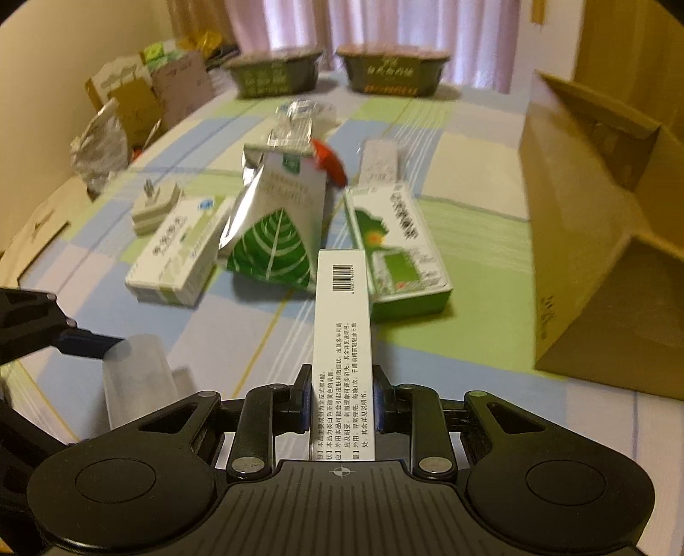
1. does the spot at pixel <474, 149> exceed 20 centimetres in distance from the camera
(yes/no)
Yes
2. distance camera the spot at pixel <554, 246>
Round it. Say it as you would aloud.
Twenty centimetres
3. At what distance from the camera does the spot at pixel <327, 97> appear? Round it. Say it as you would aloud.
Fifty-one centimetres
4. Which lies at the greater depth: the spot at pixel <461, 90> or the spot at pixel <528, 236>?
The spot at pixel <461, 90>
